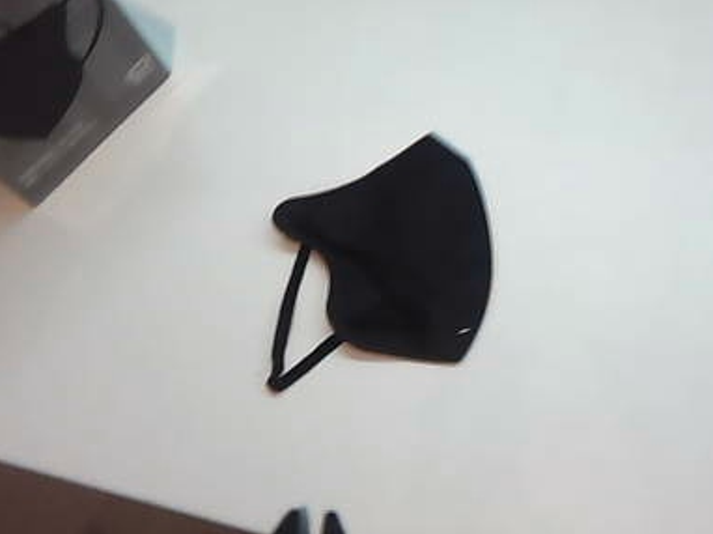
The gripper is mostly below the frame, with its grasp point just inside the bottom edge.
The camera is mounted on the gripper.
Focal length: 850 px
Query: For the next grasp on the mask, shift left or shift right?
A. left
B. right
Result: B
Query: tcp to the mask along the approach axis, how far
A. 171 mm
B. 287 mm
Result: B
